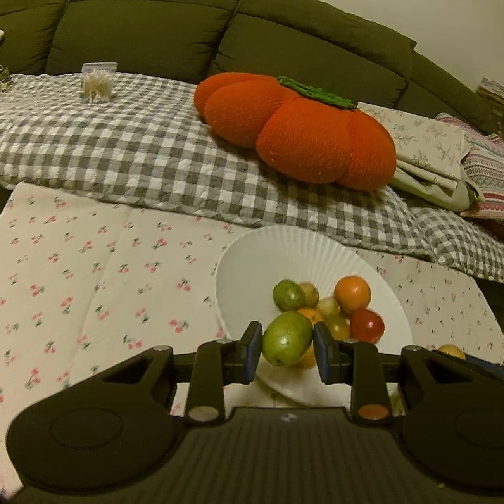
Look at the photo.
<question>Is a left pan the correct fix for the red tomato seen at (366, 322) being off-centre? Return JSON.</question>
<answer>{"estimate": "no"}</answer>
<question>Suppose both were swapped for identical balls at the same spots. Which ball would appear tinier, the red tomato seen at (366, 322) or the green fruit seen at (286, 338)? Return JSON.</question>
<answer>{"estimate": "the red tomato"}</answer>
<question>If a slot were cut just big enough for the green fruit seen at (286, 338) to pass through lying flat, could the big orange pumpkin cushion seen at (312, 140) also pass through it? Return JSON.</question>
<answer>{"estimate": "no"}</answer>
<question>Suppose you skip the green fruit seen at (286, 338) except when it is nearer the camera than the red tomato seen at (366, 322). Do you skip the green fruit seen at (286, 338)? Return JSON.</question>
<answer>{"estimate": "no"}</answer>
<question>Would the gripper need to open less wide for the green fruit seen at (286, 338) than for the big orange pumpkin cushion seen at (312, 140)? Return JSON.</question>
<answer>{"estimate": "yes"}</answer>
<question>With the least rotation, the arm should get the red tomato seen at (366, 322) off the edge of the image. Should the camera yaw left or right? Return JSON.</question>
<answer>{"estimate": "left"}</answer>
